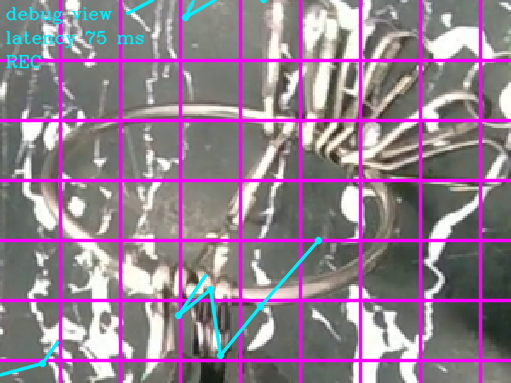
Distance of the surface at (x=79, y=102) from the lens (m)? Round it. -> 0.25 m
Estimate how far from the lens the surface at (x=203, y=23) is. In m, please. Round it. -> 0.22 m
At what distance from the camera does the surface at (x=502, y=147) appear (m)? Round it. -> 0.18 m
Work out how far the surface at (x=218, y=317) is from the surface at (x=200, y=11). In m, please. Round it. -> 0.12 m
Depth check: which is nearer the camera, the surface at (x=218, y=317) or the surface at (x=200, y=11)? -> the surface at (x=218, y=317)
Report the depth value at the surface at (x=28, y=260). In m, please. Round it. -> 0.27 m
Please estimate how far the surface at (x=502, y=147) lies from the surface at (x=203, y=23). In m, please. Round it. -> 0.09 m
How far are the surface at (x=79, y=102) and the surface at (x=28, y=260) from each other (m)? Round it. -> 0.06 m
